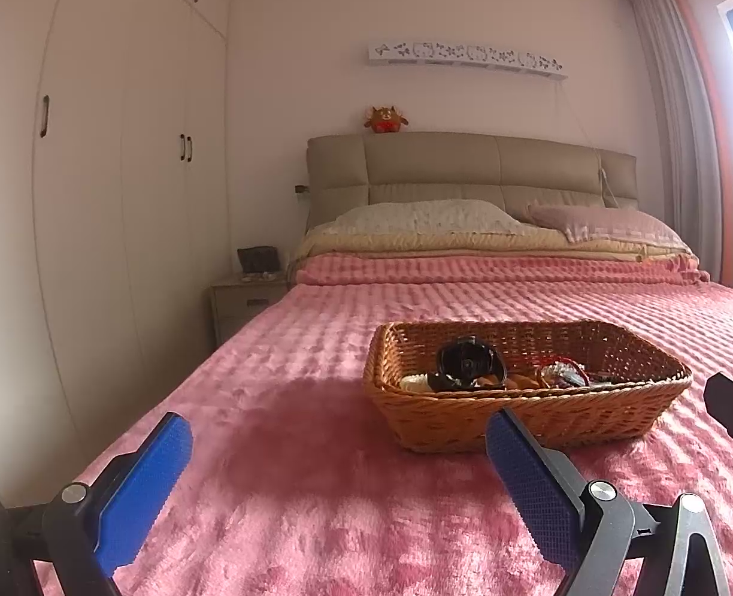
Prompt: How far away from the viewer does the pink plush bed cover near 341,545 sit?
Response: 0.17 metres

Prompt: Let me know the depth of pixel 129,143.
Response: 1.04 metres

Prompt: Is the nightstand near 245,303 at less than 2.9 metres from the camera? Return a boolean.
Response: true

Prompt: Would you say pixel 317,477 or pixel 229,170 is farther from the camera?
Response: pixel 229,170

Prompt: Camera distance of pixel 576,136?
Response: 1.76 metres

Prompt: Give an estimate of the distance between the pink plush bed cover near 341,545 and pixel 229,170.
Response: 2.09 metres

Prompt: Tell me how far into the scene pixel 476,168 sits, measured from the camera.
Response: 1.71 metres

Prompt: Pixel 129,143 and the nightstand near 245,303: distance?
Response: 0.92 metres

